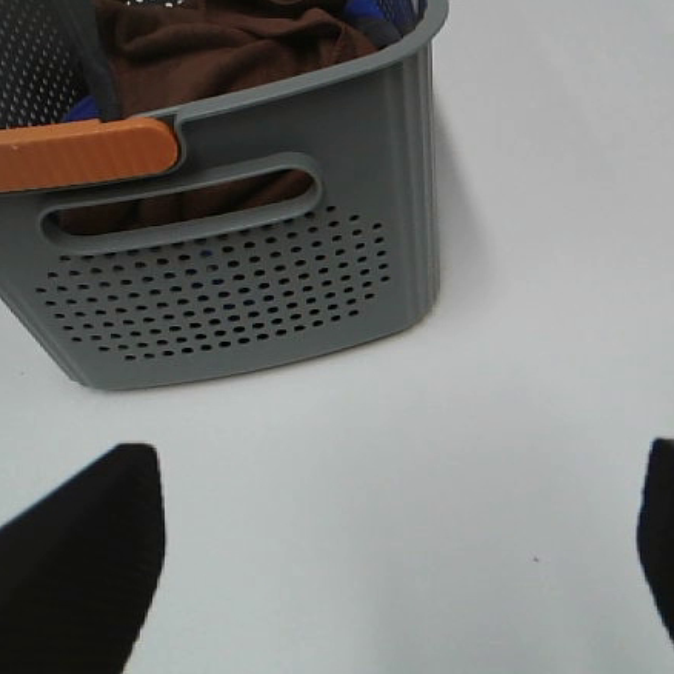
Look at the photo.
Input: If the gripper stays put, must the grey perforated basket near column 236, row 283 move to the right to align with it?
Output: Yes.
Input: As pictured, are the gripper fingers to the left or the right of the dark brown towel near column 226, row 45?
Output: right
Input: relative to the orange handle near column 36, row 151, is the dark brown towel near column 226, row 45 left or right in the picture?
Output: right
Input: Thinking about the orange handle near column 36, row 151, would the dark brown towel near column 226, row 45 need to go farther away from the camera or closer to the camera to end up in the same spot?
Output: closer
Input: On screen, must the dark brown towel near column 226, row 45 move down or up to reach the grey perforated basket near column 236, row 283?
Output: down
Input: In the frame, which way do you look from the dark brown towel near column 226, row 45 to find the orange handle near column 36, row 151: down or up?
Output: down
